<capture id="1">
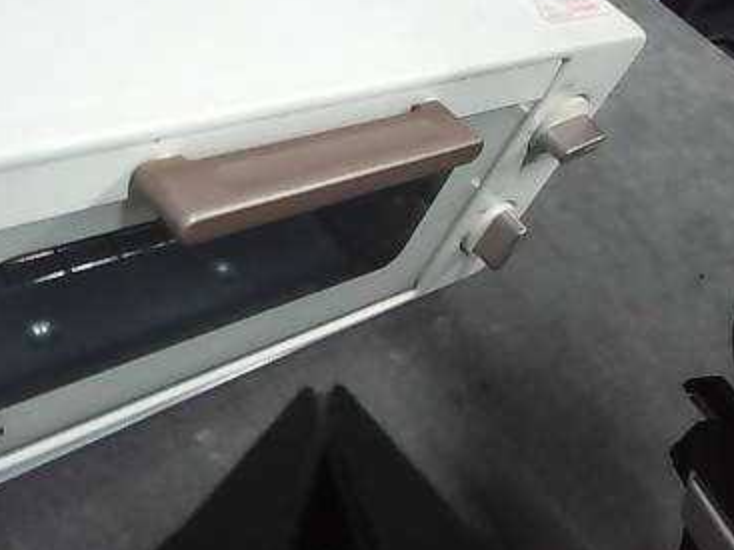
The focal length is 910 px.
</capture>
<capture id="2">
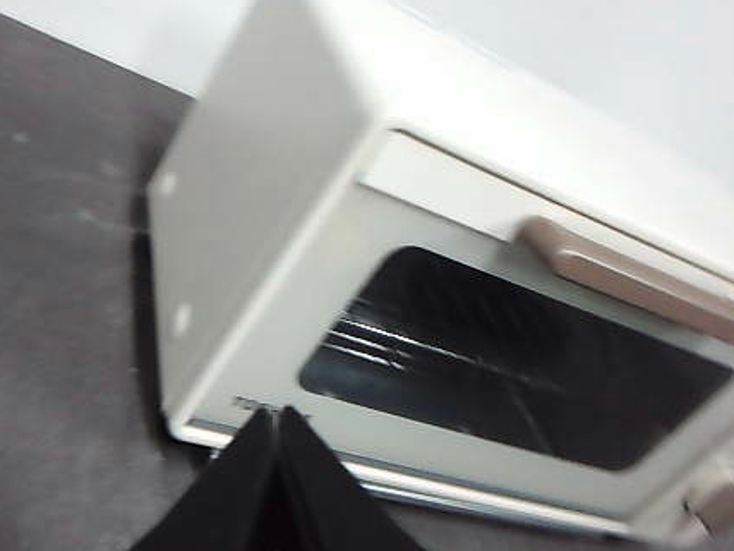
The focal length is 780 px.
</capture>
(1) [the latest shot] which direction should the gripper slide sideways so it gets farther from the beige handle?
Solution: left
